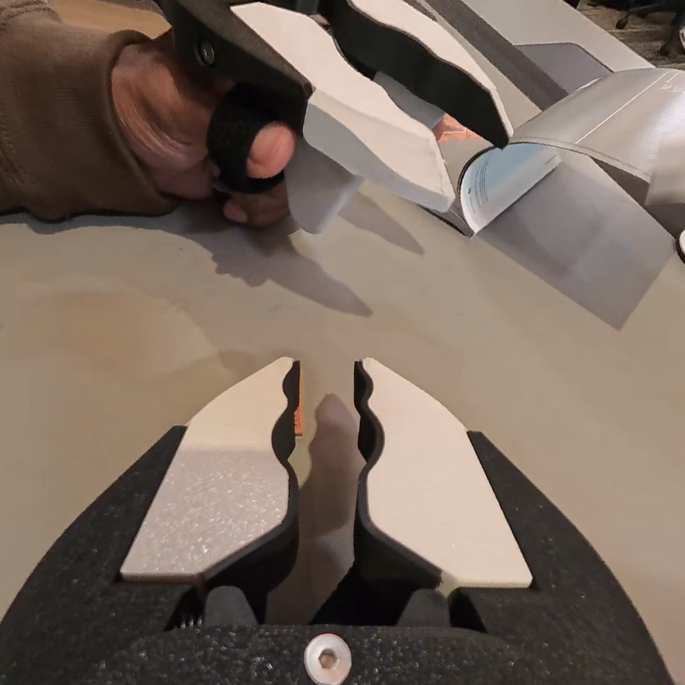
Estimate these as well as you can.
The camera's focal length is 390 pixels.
What is the distance between the camera and the surface at (366,111)?
(a) 4.0 cm
(b) 13.3 cm
(c) 8.9 cm
(d) 6.0 cm
b
Estimate the camera's range to the surface at (156,673).
(a) 6.4 cm
(b) 9.7 cm
(c) 2.8 cm
(d) 4.2 cm
d
Which object has the greater depth, the surface at (369,28) or the surface at (607,642)?
(a) the surface at (369,28)
(b) the surface at (607,642)
a
